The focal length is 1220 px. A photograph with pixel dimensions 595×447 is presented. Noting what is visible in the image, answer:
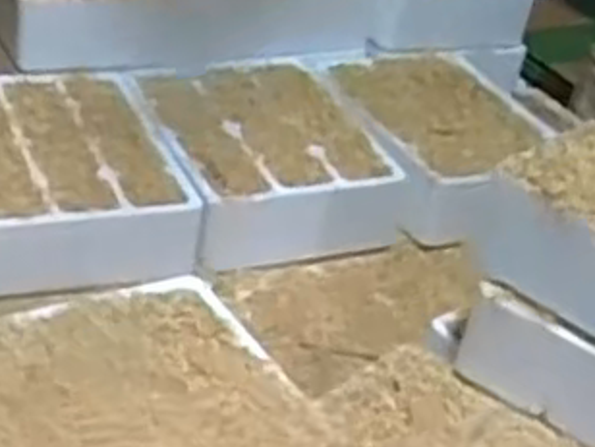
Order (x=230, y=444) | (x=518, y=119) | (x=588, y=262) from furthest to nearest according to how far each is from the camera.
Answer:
1. (x=518, y=119)
2. (x=588, y=262)
3. (x=230, y=444)

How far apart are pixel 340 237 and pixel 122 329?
1.251 ft

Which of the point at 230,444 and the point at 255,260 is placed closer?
the point at 230,444

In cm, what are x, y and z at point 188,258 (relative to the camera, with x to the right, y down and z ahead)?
(-8.8, 2.8, 98.3)

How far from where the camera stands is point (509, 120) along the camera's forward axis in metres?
1.19

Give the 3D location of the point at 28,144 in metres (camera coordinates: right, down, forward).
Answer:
(-0.221, -0.065, 1.004)

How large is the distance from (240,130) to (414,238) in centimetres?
17.9

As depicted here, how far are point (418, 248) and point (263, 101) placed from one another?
0.19 m

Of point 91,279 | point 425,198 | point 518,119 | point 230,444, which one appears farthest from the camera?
point 518,119

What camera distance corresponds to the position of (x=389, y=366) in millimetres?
816

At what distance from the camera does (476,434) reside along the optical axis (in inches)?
30.02

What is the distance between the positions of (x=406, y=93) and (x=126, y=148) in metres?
0.29

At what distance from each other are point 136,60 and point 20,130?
155 millimetres

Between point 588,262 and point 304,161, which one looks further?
point 304,161

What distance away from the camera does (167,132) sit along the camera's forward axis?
41.18 inches

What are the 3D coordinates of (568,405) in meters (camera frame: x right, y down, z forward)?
(0.171, 0.114, 0.767)

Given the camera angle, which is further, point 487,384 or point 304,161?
point 304,161

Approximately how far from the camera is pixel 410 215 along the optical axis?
1.06 metres

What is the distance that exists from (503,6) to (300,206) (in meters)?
0.40

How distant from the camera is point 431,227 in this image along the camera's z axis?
1.06 m

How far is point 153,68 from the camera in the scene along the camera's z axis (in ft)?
3.75

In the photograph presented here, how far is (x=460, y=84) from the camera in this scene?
121.2 centimetres

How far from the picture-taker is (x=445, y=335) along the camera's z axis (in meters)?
0.85
